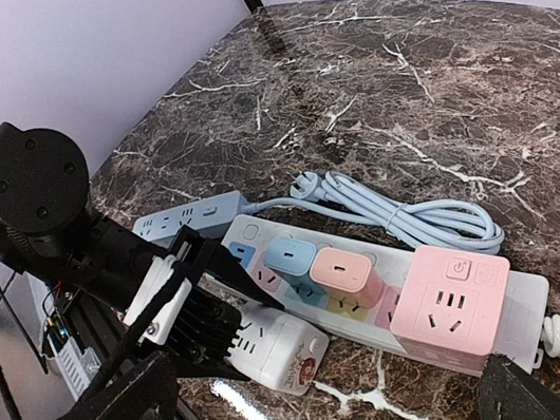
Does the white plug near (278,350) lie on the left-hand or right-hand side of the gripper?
left
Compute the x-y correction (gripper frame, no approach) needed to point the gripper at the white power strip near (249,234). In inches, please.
3.1 inches left, 3.8 inches down
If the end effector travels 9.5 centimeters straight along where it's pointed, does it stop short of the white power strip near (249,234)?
yes
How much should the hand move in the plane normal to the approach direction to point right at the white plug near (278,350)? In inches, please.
1.4 inches left, 4.5 inches down
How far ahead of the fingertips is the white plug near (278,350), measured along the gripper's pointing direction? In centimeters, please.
approx. 10.6 centimeters
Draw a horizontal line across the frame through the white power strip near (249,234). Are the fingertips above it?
no
